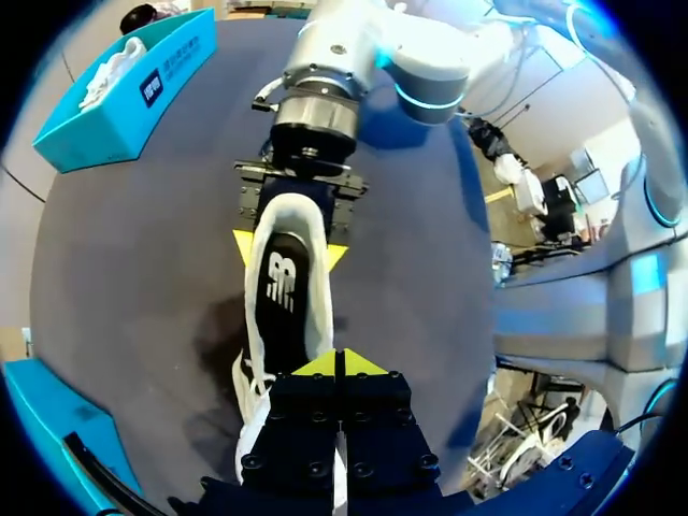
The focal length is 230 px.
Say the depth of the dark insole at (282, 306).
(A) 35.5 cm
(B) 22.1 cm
(B) 22.1 cm
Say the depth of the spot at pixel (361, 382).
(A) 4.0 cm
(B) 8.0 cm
(B) 8.0 cm
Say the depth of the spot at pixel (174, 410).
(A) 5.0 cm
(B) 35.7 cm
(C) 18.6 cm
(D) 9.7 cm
(C) 18.6 cm
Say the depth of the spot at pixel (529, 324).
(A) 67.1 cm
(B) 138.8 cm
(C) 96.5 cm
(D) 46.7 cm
(D) 46.7 cm
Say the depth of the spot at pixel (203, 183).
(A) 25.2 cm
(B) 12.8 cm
(A) 25.2 cm
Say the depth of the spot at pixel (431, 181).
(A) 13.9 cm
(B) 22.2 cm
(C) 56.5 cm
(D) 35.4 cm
(D) 35.4 cm
